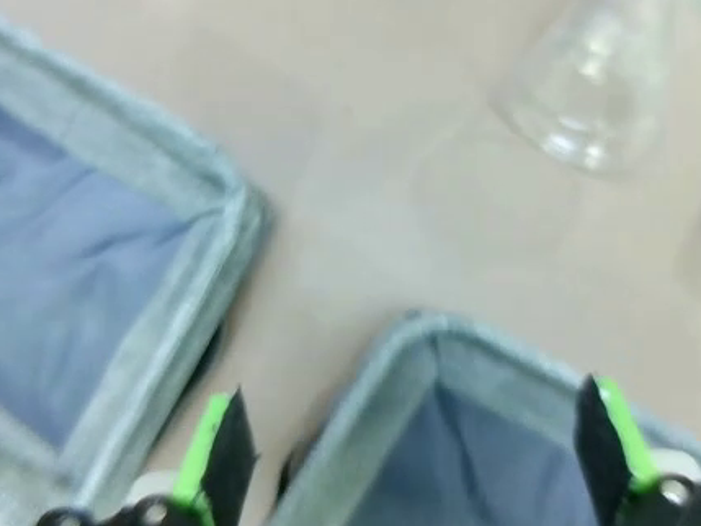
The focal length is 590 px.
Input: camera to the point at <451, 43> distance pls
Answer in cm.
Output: 33.8 cm
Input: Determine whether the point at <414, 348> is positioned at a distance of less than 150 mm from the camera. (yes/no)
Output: no
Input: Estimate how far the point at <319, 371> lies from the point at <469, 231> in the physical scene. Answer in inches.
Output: 4.5 in
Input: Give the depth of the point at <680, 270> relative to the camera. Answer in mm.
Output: 332 mm
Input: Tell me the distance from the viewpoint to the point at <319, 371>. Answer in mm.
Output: 321 mm
